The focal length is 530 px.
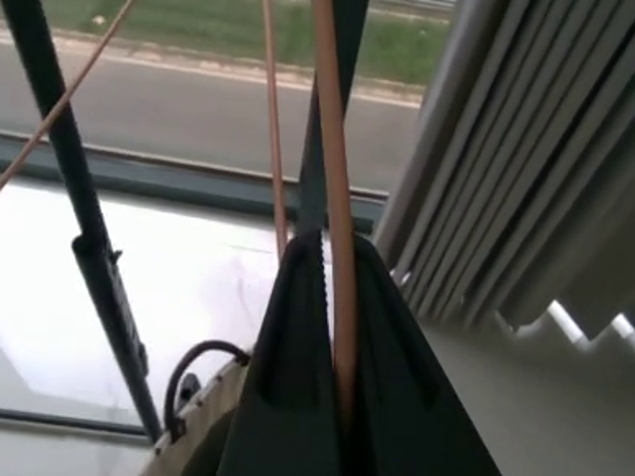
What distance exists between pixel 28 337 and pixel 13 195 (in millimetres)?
425

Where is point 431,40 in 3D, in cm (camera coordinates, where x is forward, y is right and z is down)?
(105.6, 21.8, -38.1)

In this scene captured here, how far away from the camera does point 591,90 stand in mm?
792

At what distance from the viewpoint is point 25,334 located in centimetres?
112.7

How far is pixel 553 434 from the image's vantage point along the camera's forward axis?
1.15 m

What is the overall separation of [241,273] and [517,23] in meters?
0.81

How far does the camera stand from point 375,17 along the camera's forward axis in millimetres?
1019

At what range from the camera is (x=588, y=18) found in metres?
0.72

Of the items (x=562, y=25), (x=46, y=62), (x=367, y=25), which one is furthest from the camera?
(x=367, y=25)

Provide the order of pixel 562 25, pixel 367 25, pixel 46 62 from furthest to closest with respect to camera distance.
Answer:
pixel 367 25, pixel 562 25, pixel 46 62

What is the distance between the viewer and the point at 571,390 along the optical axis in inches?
47.67

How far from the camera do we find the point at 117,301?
1.640 feet

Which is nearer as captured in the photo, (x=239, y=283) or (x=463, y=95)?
(x=463, y=95)

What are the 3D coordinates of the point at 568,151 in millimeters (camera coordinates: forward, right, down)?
(859, 391, -134)

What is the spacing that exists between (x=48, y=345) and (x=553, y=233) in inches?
42.20

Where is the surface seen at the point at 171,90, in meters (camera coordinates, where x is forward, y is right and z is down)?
(1.239, -0.344, -0.344)

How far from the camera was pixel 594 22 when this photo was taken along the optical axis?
2.342 ft

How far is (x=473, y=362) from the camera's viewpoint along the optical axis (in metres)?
1.22

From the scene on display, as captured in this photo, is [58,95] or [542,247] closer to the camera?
[58,95]

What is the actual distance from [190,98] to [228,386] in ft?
2.57

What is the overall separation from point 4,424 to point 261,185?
0.80 m

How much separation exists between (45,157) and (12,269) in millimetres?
320
